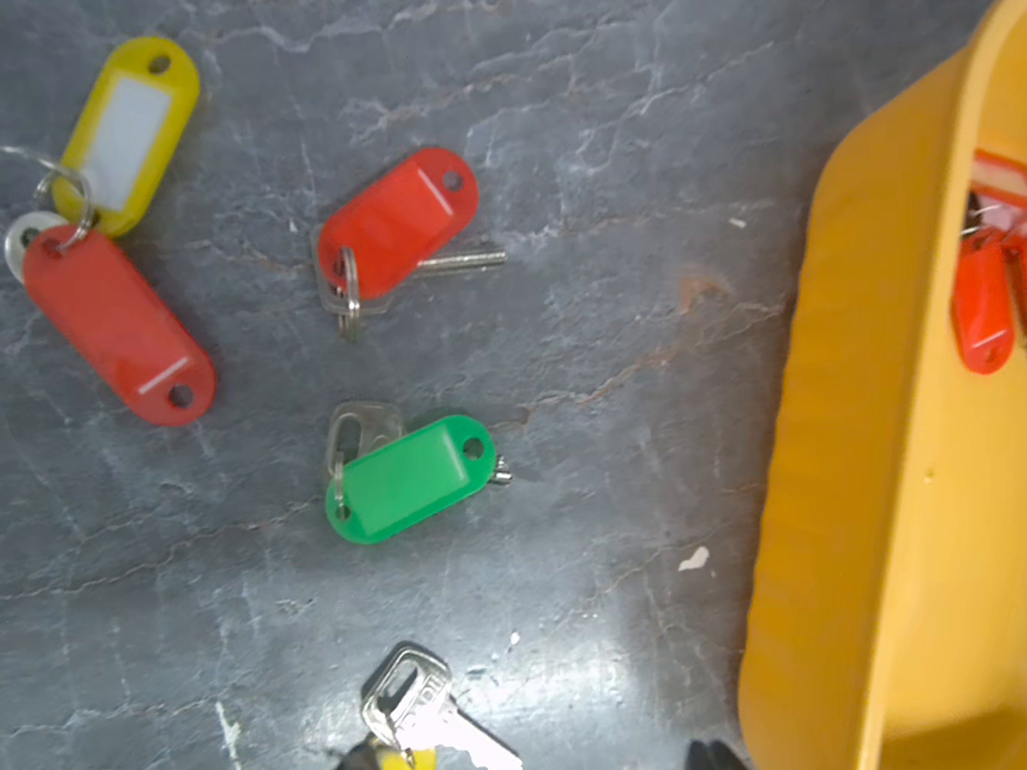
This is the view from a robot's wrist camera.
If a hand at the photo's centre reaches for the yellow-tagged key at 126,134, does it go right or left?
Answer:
left
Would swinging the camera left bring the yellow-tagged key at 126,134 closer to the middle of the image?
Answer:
yes
